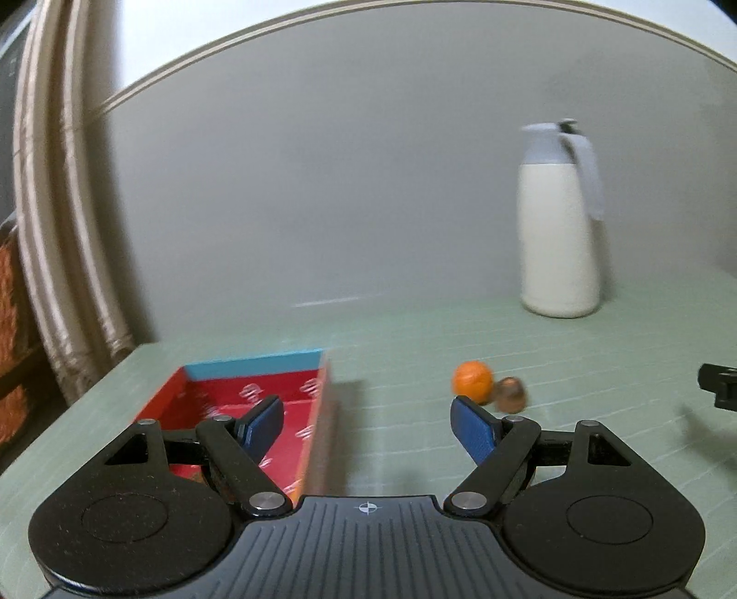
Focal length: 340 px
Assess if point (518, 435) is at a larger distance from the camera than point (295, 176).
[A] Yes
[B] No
[B] No
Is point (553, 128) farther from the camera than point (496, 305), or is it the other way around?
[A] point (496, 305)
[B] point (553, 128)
[A] point (496, 305)
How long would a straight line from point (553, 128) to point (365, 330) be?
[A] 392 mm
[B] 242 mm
[A] 392 mm
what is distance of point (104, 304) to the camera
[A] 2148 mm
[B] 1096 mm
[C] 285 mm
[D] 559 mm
[D] 559 mm
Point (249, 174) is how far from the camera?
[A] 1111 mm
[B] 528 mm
[B] 528 mm
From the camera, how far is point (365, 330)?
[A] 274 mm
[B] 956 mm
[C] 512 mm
[C] 512 mm
